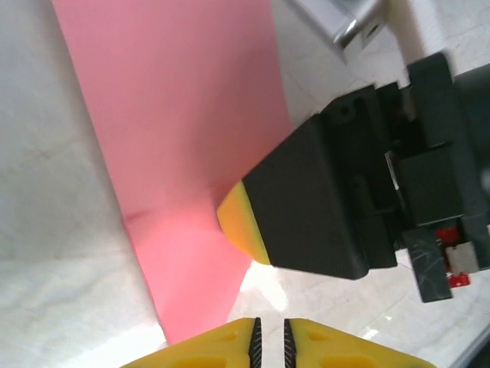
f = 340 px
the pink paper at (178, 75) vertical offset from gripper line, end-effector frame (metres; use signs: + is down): -0.06
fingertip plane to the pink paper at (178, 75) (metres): 0.09
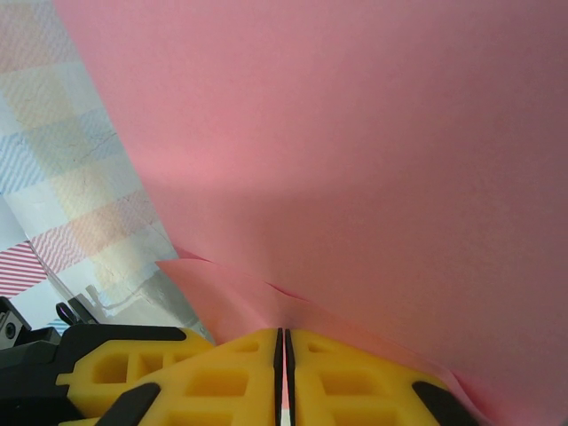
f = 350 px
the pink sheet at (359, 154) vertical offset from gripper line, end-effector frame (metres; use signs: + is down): -0.06
